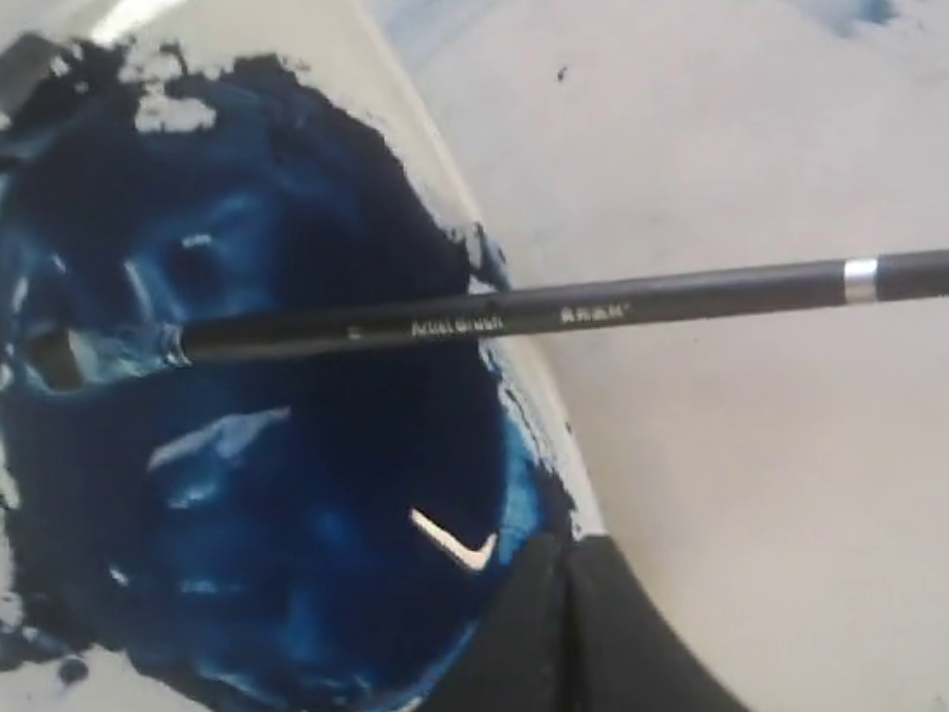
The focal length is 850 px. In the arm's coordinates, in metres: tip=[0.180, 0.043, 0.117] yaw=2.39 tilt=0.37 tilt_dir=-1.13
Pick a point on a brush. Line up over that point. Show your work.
Brush: at (606, 307)
Where the gripper would land: (698, 418)
Error right in the picture: about -0.019 m
Error up in the picture: about 0.030 m
Picture right, in the arm's axes = (cos(yaw), sin(yaw)) = (cos(2.39), sin(2.39)) = (-0.731, 0.683)
Picture up, in the arm's axes = (-sin(yaw), cos(yaw)) = (-0.683, -0.731)
Move = error right * picture right + error up * picture up = -0.019 * (-0.731, 0.683) + 0.030 * (-0.683, -0.731) = (-0.007, -0.035) m
Target = tip + move = (0.180, 0.043) + (-0.007, -0.035) = (0.173, 0.008) m
Distance to move = sqrt((-0.007)^2 + (-0.035)^2) = 0.036 m
Lined up before moving (within 0.02 m)? 0.036 >= 0.02, so no
